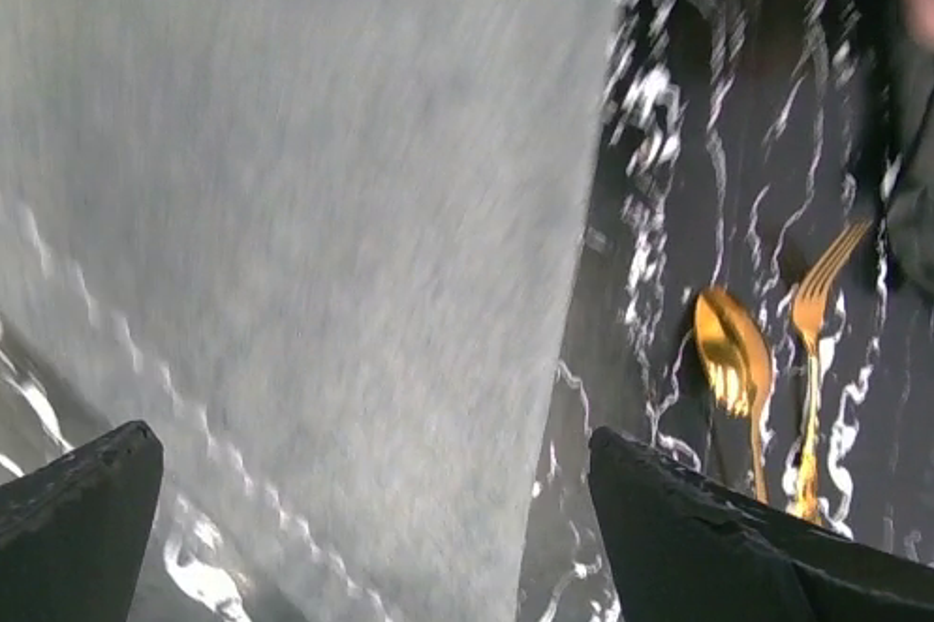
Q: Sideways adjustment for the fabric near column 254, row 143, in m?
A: My estimate is 0.05 metres to the left.
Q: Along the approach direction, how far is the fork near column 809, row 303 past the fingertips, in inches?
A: I'd say 8 inches.
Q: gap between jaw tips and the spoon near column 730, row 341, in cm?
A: The gap is 29 centimetres.
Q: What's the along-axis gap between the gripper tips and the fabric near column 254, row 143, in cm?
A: 15 centimetres or so.
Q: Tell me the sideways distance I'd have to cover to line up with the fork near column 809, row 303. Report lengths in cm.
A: Best guess: 24 centimetres to the right.
